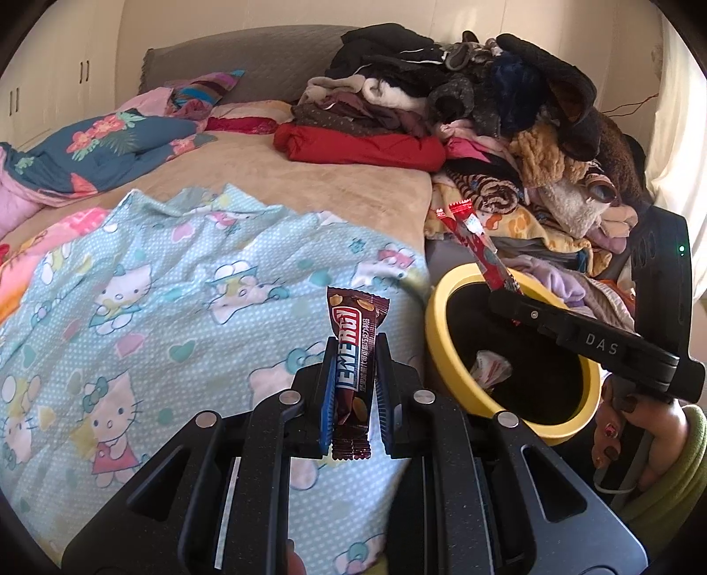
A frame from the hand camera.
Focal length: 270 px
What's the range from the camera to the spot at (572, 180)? Estimated at 609 mm.
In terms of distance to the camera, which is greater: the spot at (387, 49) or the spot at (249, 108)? The spot at (249, 108), by depth.
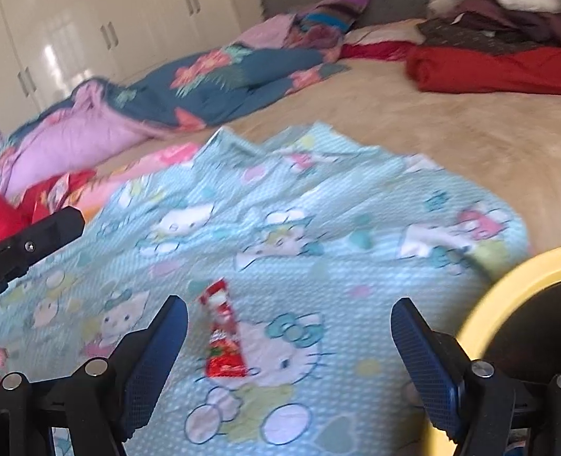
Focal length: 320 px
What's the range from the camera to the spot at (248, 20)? Estimated at 2553 mm.
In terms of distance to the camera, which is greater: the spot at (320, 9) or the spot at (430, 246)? The spot at (320, 9), by depth.
